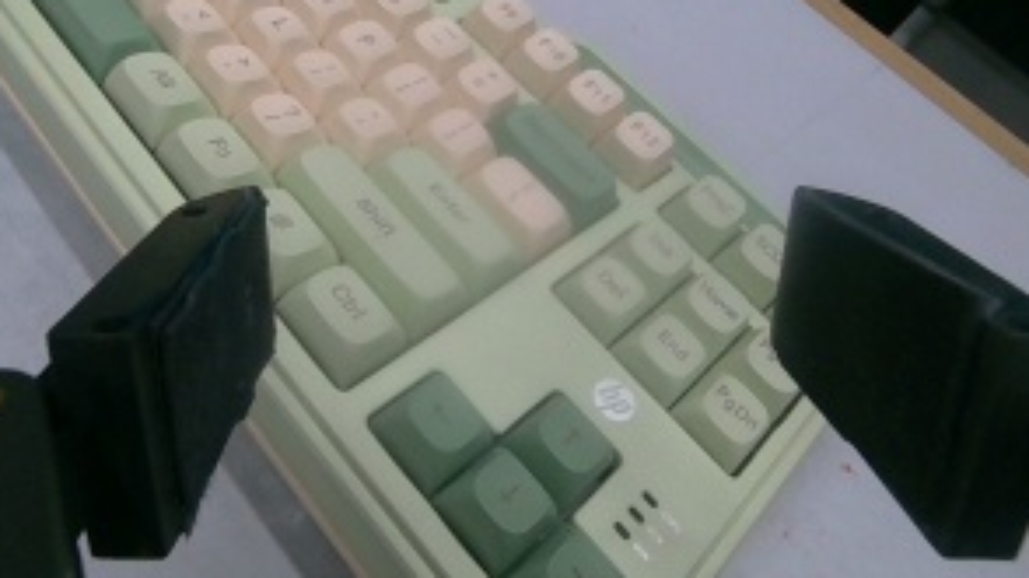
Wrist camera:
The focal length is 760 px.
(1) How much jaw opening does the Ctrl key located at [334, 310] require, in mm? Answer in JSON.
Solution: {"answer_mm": 22}
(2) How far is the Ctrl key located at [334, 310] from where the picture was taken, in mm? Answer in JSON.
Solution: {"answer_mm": 152}
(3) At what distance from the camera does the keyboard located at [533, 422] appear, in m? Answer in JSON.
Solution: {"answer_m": 0.153}
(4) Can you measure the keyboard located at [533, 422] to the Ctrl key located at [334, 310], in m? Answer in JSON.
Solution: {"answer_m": 0.046}
